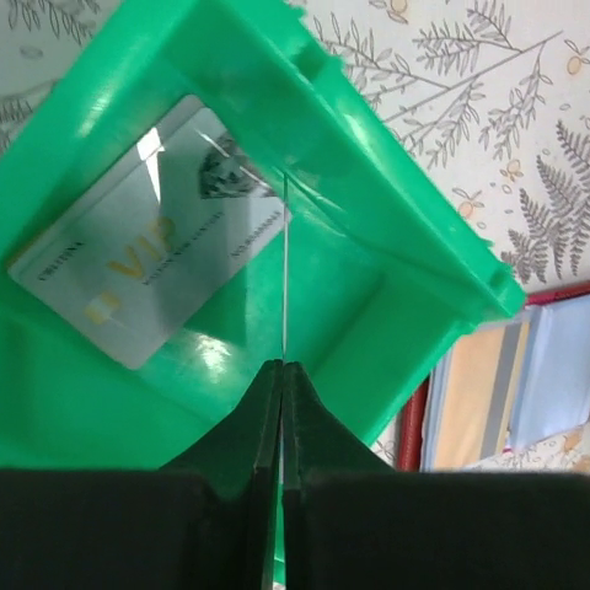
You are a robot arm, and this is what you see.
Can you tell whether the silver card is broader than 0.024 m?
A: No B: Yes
B: Yes
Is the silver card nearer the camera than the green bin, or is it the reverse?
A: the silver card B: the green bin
B: the green bin
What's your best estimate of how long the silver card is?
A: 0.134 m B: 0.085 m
B: 0.085 m
